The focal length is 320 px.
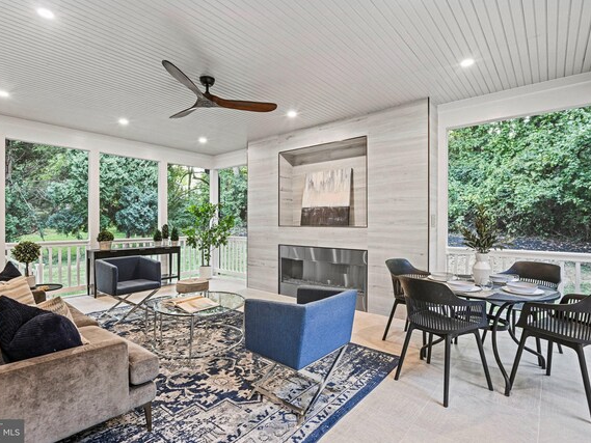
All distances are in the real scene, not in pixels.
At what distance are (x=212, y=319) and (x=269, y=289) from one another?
168 centimetres

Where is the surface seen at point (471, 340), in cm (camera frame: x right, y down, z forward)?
(183, 125, 341)

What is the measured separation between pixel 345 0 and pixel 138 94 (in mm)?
2700

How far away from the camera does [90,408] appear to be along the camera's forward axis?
161cm

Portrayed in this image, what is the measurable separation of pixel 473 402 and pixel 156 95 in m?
4.32

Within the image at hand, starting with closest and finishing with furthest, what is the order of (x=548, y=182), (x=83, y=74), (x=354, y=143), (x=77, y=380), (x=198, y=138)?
(x=77, y=380)
(x=83, y=74)
(x=548, y=182)
(x=354, y=143)
(x=198, y=138)

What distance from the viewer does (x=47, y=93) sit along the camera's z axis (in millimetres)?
3684

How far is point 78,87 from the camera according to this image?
3519 millimetres

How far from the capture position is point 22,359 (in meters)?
1.50

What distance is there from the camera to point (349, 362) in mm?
2853

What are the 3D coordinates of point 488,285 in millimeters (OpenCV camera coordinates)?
(1615, 540, 2736)

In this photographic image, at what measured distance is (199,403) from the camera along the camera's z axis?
7.18 ft

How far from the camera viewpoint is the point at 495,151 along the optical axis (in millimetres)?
4259

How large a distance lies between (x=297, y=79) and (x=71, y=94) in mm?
2715

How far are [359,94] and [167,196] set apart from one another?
446 cm

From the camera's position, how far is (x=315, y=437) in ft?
6.14

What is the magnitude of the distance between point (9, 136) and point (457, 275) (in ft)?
20.4

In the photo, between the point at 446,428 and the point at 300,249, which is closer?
the point at 446,428

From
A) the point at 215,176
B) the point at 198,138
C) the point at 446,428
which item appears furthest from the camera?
the point at 215,176

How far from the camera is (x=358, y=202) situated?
4.93 metres

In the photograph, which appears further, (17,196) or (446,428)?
(17,196)

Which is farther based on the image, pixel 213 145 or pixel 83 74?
pixel 213 145

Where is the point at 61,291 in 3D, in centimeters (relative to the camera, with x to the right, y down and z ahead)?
(-393, 117, 523)
